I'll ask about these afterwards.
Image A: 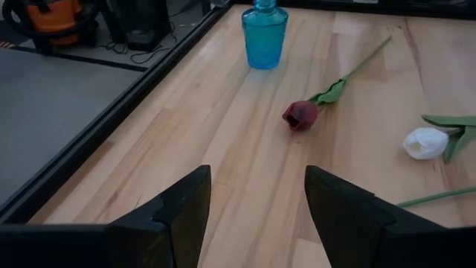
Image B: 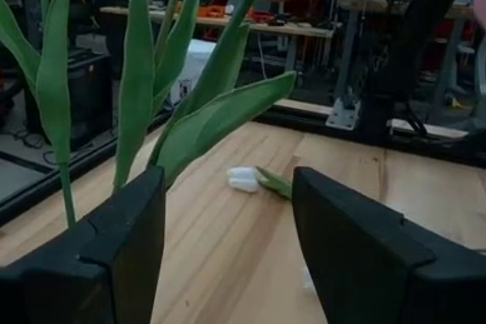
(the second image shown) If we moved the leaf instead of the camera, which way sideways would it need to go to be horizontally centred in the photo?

right

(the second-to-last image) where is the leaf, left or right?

right

